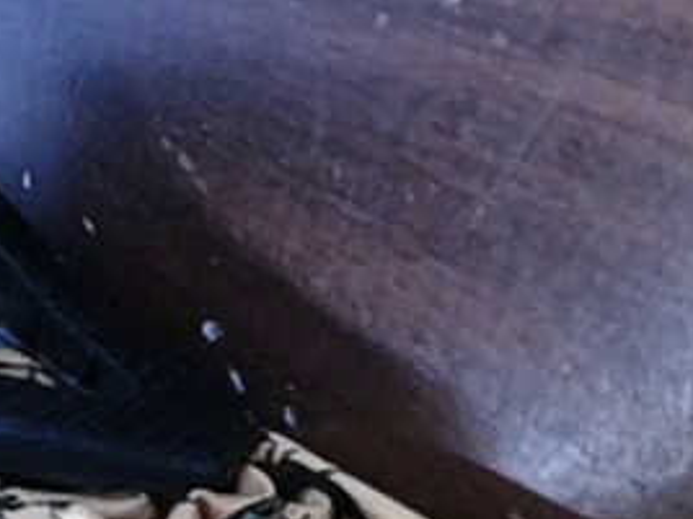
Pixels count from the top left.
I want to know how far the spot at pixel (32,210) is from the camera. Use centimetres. 14.3 cm
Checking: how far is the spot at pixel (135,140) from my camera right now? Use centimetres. 11.5 cm
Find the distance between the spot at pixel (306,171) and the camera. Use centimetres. 9.2 cm
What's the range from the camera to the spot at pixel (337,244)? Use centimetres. 9.1 cm
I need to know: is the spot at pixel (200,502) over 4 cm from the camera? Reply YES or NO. YES
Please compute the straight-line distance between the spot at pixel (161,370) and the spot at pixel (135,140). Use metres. 0.032 m
